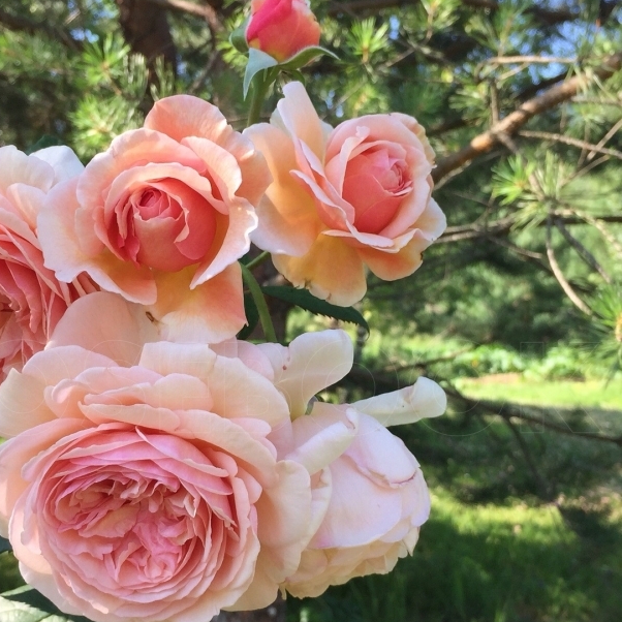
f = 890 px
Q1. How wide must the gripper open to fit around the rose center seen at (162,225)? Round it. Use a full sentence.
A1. Side to side, the width of the rose center seen at (162,225) is about 3 cm.

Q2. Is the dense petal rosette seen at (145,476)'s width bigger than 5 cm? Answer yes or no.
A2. yes

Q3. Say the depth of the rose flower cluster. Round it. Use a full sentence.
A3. The range from the camera to the rose flower cluster is 25 cm.

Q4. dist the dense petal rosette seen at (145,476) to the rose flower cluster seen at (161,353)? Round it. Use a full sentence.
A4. The direct distance between the dense petal rosette seen at (145,476) and the rose flower cluster seen at (161,353) works out to 4 cm.

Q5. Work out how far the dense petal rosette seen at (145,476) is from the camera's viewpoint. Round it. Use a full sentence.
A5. The z-distance from the camera to the dense petal rosette seen at (145,476) is 26 cm.

